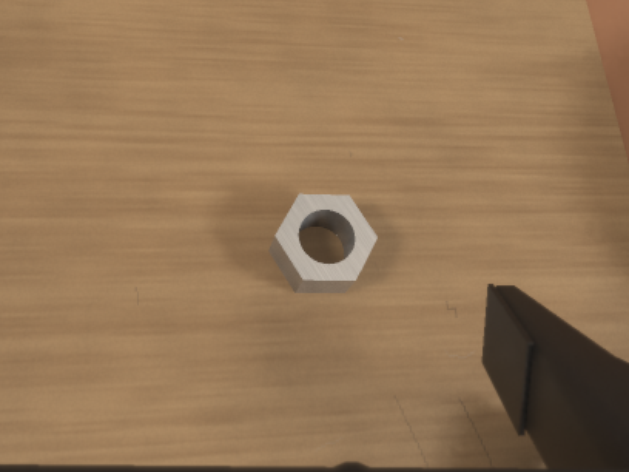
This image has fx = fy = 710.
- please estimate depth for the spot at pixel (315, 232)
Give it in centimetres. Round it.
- 21 centimeters.
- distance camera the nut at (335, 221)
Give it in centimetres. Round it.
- 21 centimeters.
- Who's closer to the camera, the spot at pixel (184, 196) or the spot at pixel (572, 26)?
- The spot at pixel (184, 196).
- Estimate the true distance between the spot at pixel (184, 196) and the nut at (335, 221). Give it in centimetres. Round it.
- 5 centimeters.
